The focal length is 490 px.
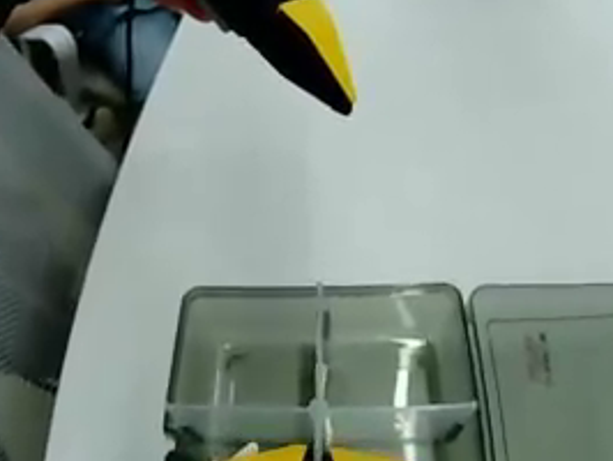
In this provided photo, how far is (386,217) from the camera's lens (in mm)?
276

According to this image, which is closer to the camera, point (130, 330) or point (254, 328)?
point (254, 328)

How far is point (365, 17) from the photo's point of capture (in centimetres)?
42.6

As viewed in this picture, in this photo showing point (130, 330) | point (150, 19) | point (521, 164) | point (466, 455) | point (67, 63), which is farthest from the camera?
point (150, 19)

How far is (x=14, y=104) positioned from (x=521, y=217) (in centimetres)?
31.3

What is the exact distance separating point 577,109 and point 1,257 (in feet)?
1.345

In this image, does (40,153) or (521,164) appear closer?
(40,153)

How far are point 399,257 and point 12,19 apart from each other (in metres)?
1.055

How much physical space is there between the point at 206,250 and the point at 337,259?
74 mm

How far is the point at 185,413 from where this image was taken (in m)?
0.162

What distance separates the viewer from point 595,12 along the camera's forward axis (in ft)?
1.442

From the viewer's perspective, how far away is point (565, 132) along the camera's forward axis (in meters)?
0.315

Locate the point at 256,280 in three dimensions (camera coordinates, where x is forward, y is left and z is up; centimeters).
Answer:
(25.6, 2.6, -2.6)

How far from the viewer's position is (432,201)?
28.2 cm

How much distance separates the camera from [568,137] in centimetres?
31.1

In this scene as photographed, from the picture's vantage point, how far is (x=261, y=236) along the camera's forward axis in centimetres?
27.4

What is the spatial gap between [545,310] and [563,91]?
232 mm

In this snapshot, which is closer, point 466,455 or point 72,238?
point 466,455

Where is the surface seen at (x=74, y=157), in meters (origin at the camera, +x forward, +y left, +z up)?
(0.293, 0.152, 0.048)

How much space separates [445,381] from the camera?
0.658 ft

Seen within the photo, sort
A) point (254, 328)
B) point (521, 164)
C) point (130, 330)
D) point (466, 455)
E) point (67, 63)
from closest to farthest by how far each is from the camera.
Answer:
point (466, 455) → point (254, 328) → point (130, 330) → point (521, 164) → point (67, 63)

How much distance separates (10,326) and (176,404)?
140 mm

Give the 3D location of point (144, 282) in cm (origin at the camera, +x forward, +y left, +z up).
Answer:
(26.0, 9.0, -2.9)
